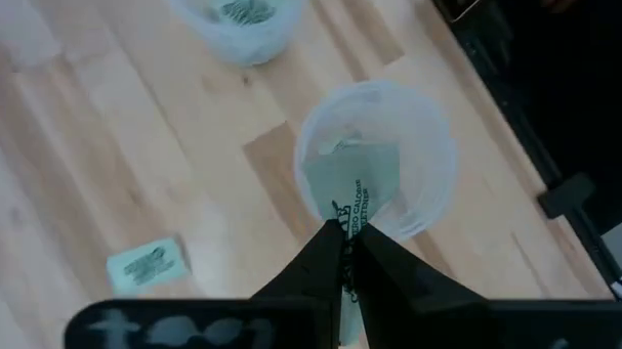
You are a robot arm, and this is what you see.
<question>Where along the depth axis is the stevia packet at [356, 190], counting from the camera? Tell me briefly.</question>
<answer>Roughly 4.0 inches from the viewpoint.</answer>
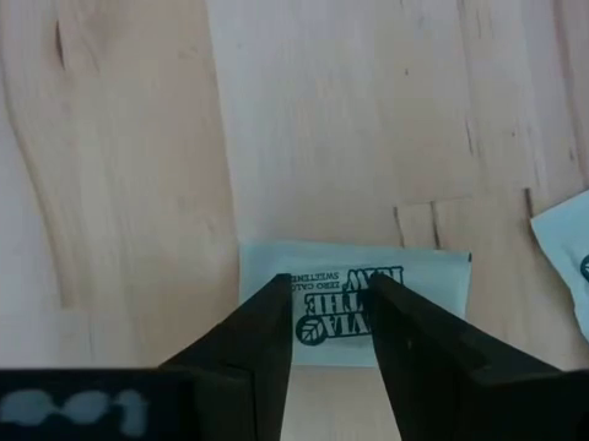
<question>Where along the depth axis is the packet at [351, 298], counting from the camera? Tell me briefly.</question>
<answer>Roughly 3.9 inches from the viewpoint.</answer>
